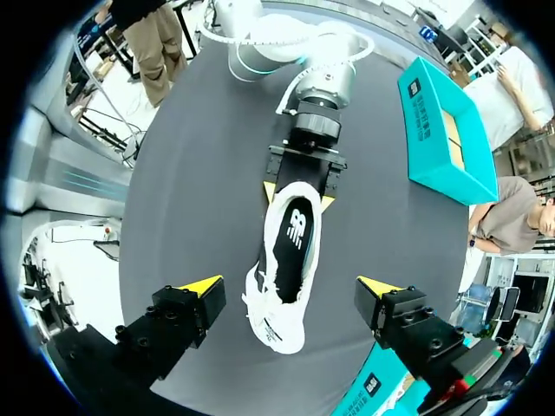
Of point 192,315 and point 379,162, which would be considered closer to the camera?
point 192,315

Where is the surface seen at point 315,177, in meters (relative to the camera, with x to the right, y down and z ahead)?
(0.046, -0.070, 0.346)

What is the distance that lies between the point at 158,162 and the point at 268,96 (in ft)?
0.956

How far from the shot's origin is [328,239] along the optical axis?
0.338 m

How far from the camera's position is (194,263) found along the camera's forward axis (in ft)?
1.017

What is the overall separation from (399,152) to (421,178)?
0.086m

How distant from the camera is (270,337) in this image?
25.3 centimetres

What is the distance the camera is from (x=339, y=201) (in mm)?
346

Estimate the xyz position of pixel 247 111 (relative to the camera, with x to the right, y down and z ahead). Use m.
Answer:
(-0.095, -0.223, 0.345)

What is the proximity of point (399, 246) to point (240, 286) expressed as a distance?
0.345 meters

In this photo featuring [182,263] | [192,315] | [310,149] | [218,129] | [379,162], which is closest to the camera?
[192,315]

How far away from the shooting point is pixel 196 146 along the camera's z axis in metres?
0.328

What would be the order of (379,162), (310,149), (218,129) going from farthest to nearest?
(379,162)
(218,129)
(310,149)

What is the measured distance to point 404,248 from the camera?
35.2 centimetres

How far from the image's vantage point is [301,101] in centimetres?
24.2

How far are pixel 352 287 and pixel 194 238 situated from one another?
0.327 metres

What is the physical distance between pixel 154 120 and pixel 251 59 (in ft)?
0.974

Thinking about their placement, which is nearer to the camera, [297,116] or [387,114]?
[297,116]

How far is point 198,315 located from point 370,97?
1.772ft

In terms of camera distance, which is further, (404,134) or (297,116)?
(404,134)

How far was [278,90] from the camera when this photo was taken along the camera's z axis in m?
0.357

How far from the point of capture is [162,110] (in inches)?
12.85

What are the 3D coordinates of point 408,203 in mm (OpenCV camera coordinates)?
(272, -24, 363)
